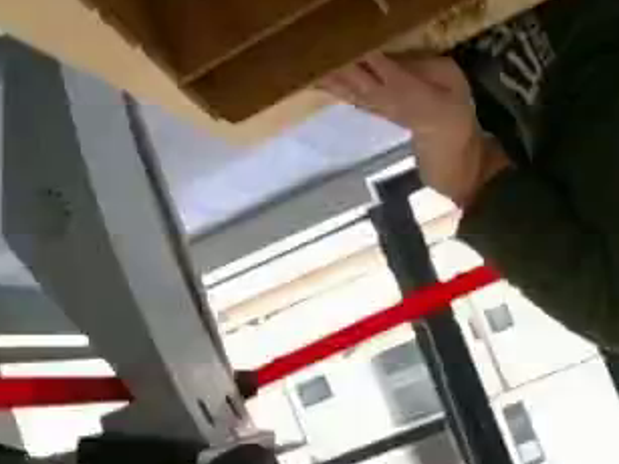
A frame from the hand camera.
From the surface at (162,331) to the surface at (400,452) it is 8ft.
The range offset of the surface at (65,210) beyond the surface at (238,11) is 4ft.
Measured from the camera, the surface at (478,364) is 11ft away.
